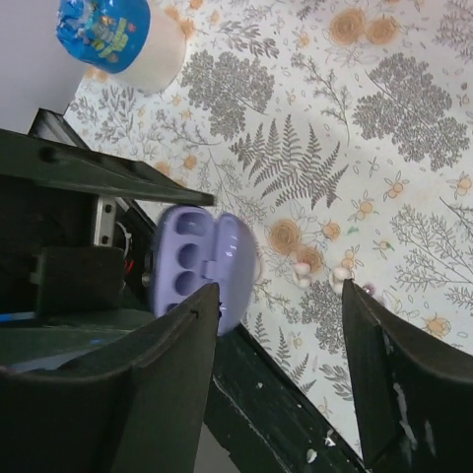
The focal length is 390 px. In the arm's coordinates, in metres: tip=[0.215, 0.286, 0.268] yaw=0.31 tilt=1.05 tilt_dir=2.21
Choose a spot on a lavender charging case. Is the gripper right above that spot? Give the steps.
Lavender charging case: pixel (201, 250)
Spot straight below the gripper: (412, 281)
Gap right in the image ≈ -0.056 m
Gap up in the image ≈ 0.018 m
Image right, in the arm's axes = (cos(yaw), sin(yaw)) = (cos(0.31), sin(0.31)) = (0.952, 0.305)
Image up, in the arm's axes = (-sin(yaw), cos(yaw)) = (-0.305, 0.952)
Move = gap right × image right + gap up × image up = -0.056 × (0.952, 0.305) + 0.018 × (-0.305, 0.952) = (-0.059, 0.000) m
New position = tip + move = (0.215, 0.286) + (-0.059, 0.000) = (0.156, 0.286) m
Distance to move = √((-0.059)² + 0.000²) = 0.059 m
Lined up (within 0.02 m)? 0.059 ≥ 0.02, so no
